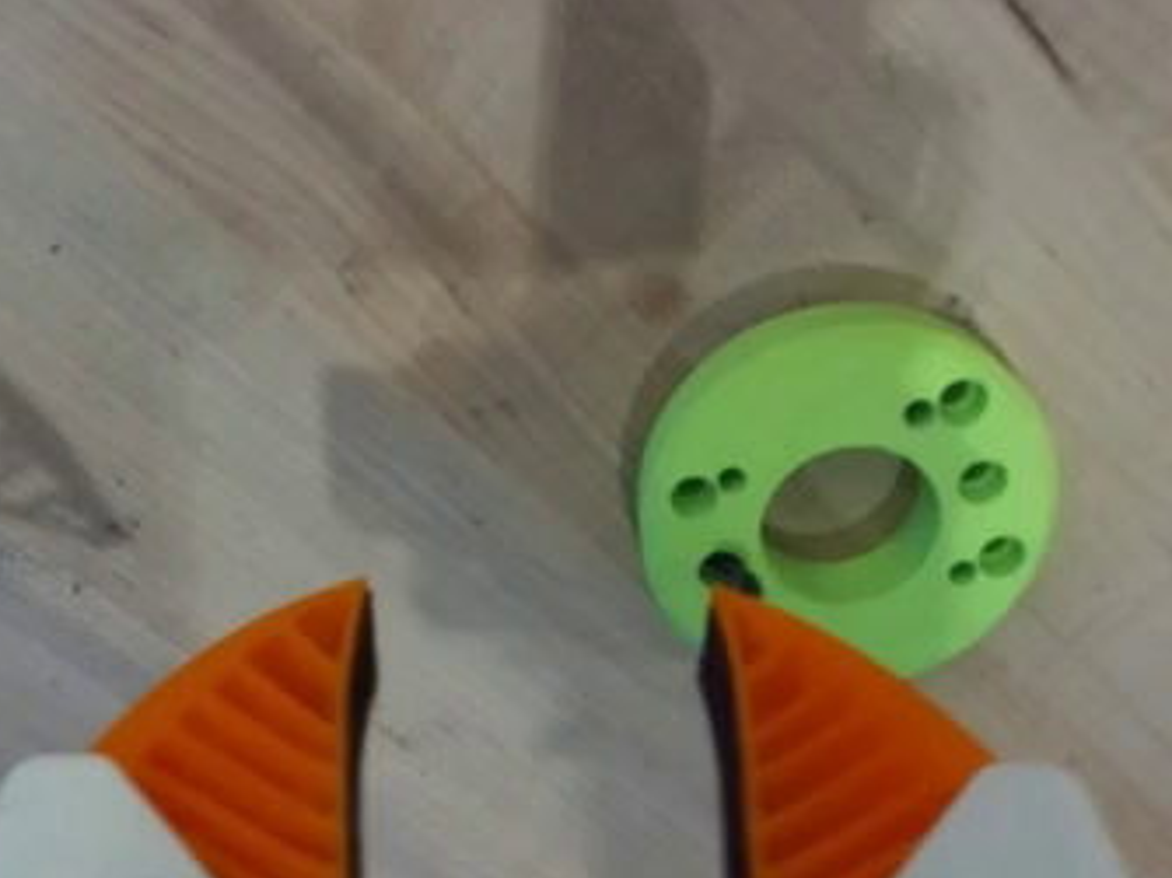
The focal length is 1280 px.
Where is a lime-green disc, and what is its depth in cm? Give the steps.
Pixel: (848, 376)
Opposite edges: (647, 448), (1054, 515)
Apparent size = sqrt((1054 - 647)**2 + (515 - 448)**2) = 412 px
Actual size ~ 8.9 cm
Distance = focal length * actual size / apparent size = 1280 * 8.9 / 412 = 27.7 cm
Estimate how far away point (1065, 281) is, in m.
0.269
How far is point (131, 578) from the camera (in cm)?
30.7
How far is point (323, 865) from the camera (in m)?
0.149
